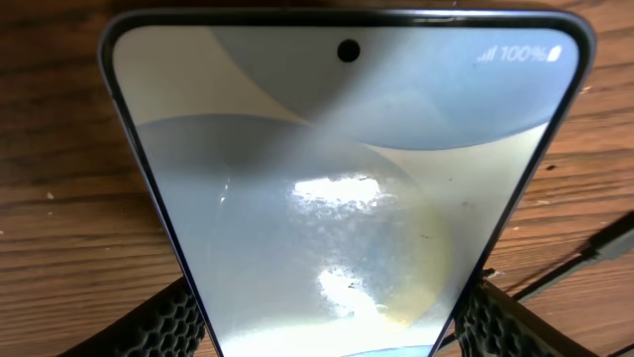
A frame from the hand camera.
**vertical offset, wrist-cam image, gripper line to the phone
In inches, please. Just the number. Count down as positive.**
-2.2

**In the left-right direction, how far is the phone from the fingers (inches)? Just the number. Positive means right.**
0.2

